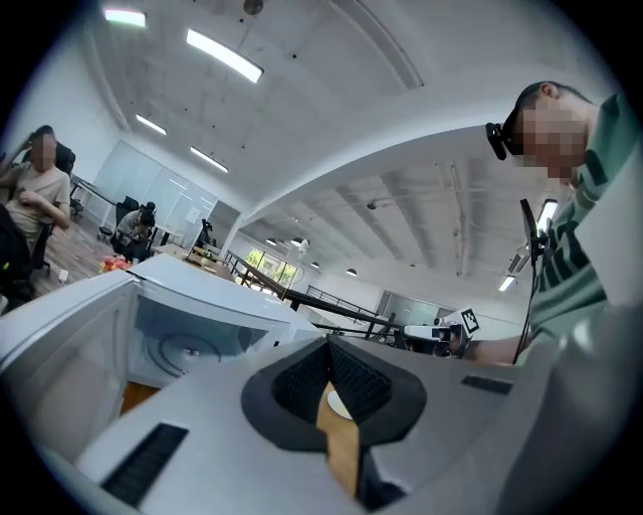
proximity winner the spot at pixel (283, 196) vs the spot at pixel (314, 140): the spot at pixel (283, 196)
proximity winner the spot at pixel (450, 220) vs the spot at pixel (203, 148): the spot at pixel (450, 220)
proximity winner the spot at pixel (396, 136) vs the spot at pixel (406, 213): the spot at pixel (396, 136)
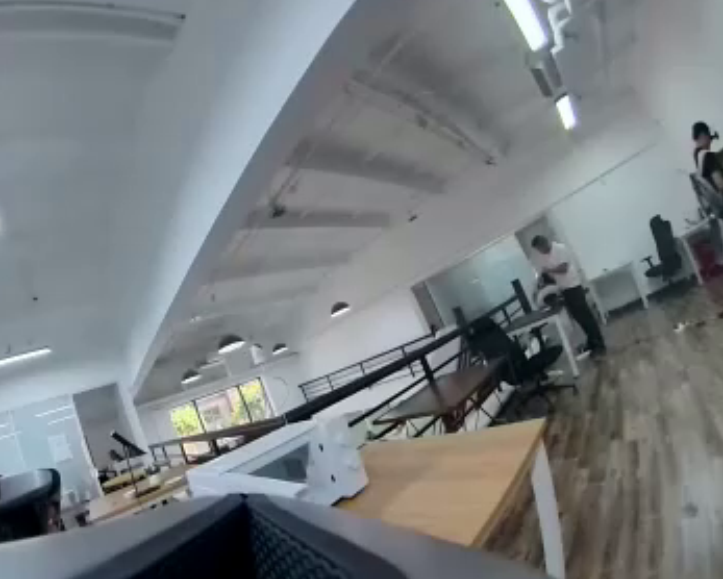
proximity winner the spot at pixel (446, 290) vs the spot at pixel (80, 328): the spot at pixel (80, 328)
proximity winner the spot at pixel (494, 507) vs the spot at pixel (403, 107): the spot at pixel (494, 507)
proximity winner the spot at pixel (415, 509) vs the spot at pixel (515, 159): the spot at pixel (415, 509)
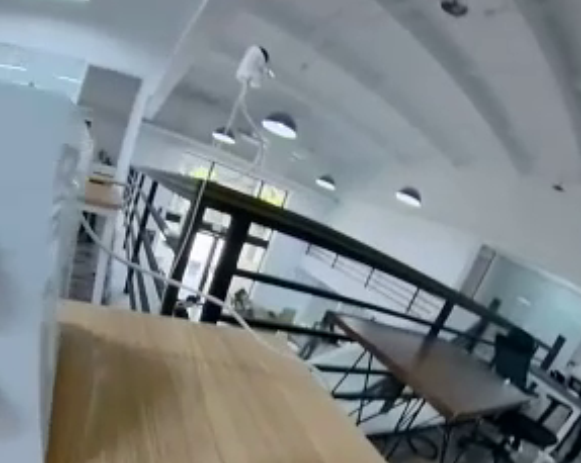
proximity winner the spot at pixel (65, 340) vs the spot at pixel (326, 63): the spot at pixel (65, 340)
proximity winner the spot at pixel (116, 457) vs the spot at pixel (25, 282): the spot at pixel (25, 282)
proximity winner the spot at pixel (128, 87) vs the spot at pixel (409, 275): the spot at pixel (409, 275)
